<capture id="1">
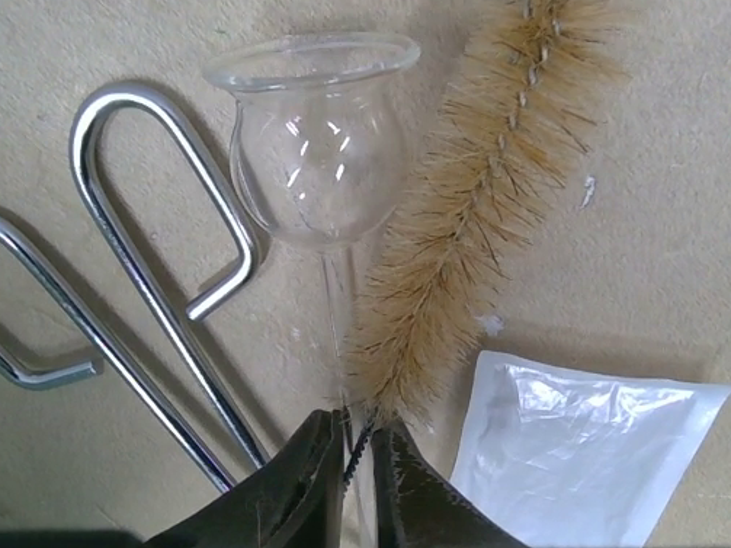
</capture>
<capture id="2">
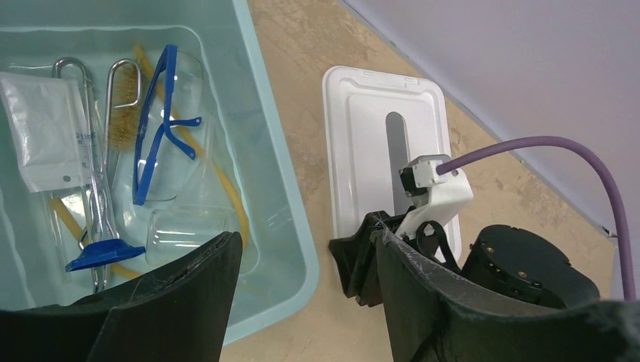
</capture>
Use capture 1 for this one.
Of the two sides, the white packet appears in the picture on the right.
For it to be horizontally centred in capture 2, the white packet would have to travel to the right.
